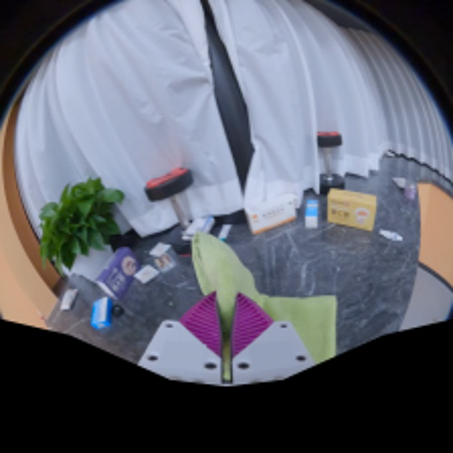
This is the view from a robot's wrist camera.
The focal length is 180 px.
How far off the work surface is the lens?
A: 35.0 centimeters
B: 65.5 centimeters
A
